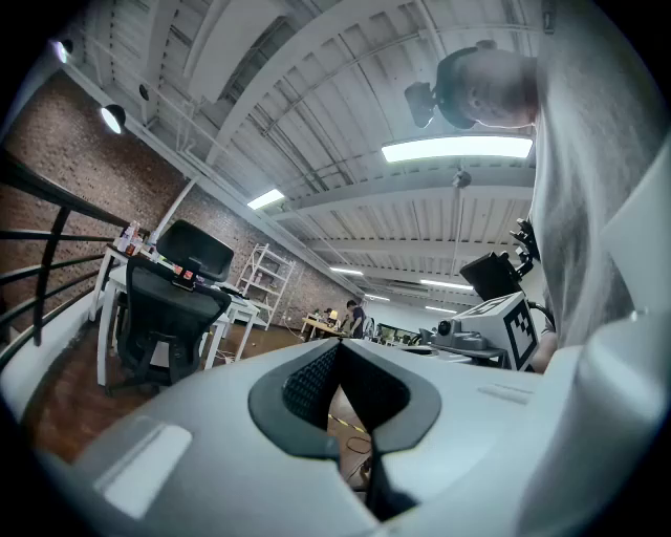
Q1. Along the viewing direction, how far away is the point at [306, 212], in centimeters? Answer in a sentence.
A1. Judging by eye, the point at [306, 212] is 305 centimetres from the camera.

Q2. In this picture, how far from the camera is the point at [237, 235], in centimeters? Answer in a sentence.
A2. From the viewpoint of this photo, the point at [237, 235] is 351 centimetres away.

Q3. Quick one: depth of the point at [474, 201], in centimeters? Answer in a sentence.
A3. Relative to the camera, the point at [474, 201] sits at a depth of 175 centimetres.

